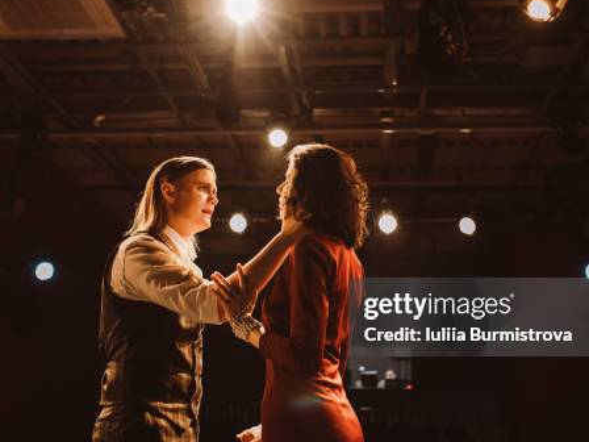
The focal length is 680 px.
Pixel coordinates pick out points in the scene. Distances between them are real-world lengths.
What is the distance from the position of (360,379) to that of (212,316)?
8341mm

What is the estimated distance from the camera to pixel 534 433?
902 cm

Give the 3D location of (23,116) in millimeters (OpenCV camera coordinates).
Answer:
(-2517, -969, 6233)

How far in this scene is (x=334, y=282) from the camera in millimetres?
1639

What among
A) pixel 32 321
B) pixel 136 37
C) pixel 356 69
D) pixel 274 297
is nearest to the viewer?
pixel 274 297

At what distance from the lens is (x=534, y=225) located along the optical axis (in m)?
9.33

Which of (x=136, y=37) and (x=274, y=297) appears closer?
(x=274, y=297)

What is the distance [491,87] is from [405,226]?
504 centimetres

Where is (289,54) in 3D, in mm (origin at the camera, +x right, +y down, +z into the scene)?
(-40, -1426, 5832)

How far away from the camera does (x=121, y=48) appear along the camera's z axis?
570 centimetres

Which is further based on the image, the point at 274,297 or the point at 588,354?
the point at 588,354

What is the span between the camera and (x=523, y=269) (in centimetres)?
961

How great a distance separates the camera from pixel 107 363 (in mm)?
1673

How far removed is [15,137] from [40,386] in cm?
327

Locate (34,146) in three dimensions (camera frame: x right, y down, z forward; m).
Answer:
(-2.42, -0.69, 6.26)

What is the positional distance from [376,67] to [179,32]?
200 cm

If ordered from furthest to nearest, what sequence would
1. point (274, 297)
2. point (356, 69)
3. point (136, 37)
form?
point (356, 69) → point (136, 37) → point (274, 297)

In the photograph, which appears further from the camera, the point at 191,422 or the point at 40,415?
the point at 40,415

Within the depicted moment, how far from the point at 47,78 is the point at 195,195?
539cm

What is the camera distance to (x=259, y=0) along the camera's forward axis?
482 cm

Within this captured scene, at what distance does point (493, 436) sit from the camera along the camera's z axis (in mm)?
9527

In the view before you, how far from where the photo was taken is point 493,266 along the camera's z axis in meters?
10.3

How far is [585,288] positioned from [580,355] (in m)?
0.83
